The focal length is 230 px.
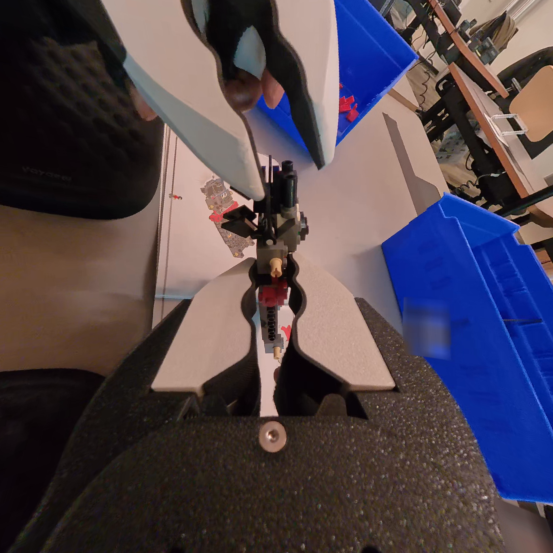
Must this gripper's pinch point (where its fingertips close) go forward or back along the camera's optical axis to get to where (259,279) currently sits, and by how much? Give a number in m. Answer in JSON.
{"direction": "back", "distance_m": 0.024}

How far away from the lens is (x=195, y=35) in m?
0.070

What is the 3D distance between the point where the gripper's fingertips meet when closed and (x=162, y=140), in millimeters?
172

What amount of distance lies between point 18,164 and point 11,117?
37mm

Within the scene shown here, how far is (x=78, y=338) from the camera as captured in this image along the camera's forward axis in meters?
0.147

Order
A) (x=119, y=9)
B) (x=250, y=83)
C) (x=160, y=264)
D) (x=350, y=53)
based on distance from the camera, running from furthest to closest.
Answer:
(x=350, y=53) → (x=160, y=264) → (x=250, y=83) → (x=119, y=9)

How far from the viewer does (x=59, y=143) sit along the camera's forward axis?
0.162 m

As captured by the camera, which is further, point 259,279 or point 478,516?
point 259,279

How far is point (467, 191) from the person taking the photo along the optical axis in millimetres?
2914

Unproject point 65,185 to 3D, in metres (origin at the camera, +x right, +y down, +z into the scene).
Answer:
(-0.142, -0.062, 0.156)

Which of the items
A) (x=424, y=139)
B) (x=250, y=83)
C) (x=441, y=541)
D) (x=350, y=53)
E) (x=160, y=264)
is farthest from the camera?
(x=424, y=139)

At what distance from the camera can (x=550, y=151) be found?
3.427m

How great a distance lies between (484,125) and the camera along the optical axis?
139.2 cm

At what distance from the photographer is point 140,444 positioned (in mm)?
49

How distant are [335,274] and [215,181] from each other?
169 millimetres

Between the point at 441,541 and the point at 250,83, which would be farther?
the point at 250,83

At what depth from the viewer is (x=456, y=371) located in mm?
244

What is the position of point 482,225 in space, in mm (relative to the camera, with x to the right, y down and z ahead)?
(301, -75, 339)

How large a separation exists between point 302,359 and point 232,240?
0.557ft

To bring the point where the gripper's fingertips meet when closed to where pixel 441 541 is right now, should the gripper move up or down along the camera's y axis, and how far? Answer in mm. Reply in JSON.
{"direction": "down", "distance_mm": 52}

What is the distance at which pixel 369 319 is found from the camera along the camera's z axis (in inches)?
3.30

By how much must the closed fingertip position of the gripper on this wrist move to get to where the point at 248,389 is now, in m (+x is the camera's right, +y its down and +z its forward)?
(-0.021, 0.097, 0.035)

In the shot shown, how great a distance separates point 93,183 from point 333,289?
0.598 ft

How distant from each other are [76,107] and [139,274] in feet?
0.443

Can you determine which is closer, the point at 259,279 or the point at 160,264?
the point at 259,279

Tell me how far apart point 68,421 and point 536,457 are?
331 mm

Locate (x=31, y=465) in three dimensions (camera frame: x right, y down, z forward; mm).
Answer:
(-115, 89, 109)
